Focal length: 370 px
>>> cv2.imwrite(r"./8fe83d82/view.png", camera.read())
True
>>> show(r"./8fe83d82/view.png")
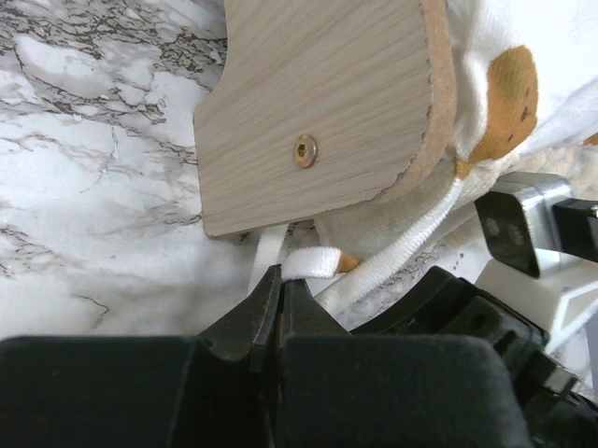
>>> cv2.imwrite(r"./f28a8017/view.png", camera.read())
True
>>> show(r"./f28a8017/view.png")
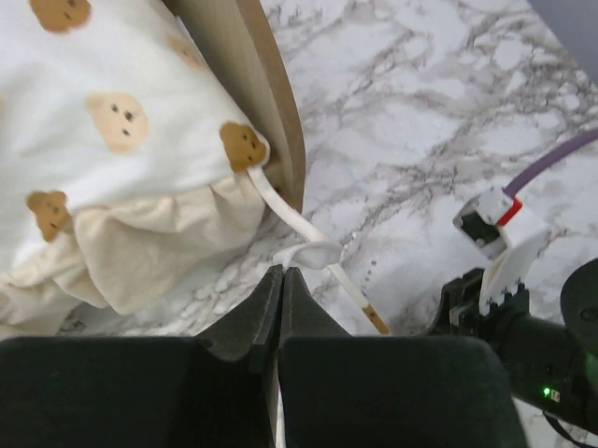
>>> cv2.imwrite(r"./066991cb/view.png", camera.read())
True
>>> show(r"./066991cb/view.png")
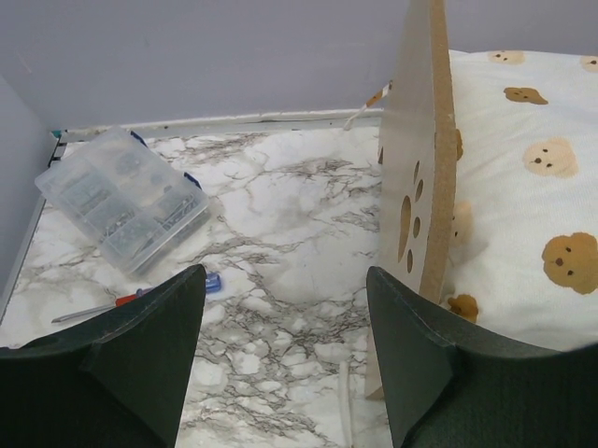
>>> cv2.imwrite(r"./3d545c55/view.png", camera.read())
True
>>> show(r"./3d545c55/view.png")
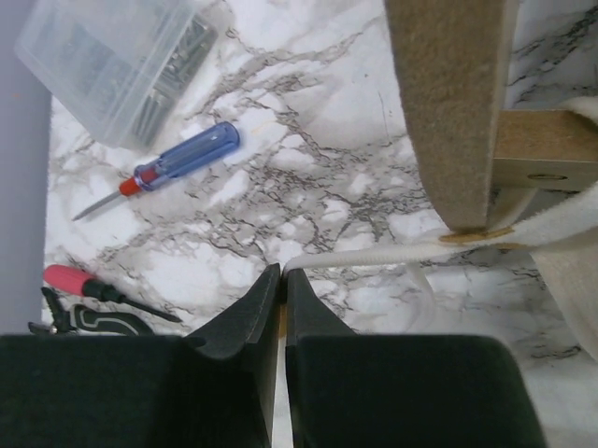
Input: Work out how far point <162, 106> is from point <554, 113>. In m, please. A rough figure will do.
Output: approximately 0.30 m
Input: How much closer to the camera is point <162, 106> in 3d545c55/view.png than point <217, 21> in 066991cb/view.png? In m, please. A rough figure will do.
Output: 0.14 m
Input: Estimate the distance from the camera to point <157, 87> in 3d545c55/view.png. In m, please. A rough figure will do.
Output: approximately 0.30 m
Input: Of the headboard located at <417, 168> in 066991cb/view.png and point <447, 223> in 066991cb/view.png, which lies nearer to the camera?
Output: point <447, 223> in 066991cb/view.png
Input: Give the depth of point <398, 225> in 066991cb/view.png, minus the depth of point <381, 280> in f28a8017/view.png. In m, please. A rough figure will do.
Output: -0.08 m
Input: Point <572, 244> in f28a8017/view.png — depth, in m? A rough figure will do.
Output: approximately 0.41 m
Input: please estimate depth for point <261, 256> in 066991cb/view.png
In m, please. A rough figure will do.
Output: approximately 0.46 m
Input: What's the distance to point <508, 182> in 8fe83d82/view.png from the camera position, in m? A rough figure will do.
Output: approximately 0.17 m
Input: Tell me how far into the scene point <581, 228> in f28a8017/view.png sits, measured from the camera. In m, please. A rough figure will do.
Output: approximately 0.42 m
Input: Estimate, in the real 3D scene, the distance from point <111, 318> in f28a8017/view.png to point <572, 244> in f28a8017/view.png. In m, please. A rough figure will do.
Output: approximately 0.51 m
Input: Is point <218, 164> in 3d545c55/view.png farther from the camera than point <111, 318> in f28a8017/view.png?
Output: no
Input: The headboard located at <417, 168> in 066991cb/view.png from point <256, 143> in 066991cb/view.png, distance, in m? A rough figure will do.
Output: approximately 0.35 m
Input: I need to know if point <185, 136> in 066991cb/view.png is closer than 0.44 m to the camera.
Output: no
